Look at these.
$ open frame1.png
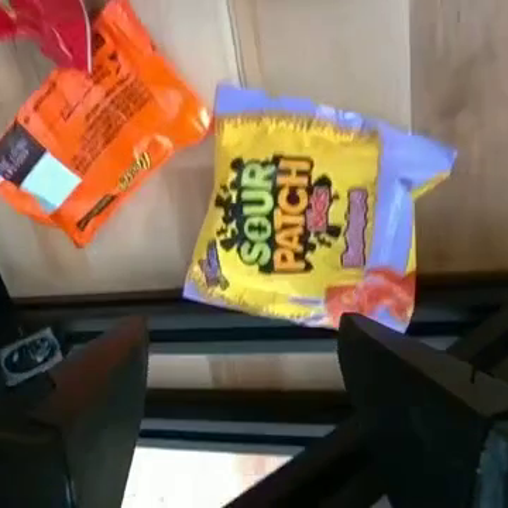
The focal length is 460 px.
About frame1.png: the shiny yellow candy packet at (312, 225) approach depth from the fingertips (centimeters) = 4.3
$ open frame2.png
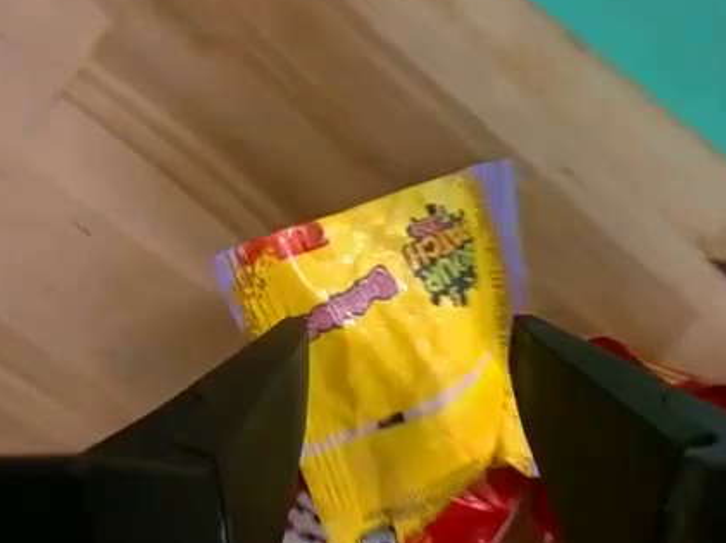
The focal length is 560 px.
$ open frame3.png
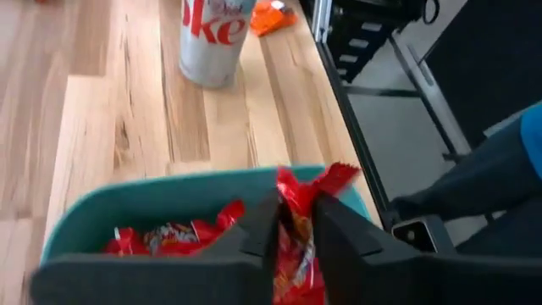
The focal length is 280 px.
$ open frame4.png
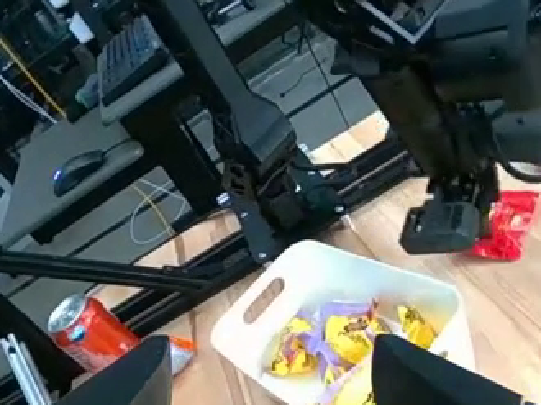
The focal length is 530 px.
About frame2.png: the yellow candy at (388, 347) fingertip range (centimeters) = 1.3
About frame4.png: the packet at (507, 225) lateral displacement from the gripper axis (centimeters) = right by 24.2
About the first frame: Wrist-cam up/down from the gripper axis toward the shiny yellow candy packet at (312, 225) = up
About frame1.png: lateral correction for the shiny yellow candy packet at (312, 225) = right
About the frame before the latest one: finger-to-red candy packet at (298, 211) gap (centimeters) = 1.1
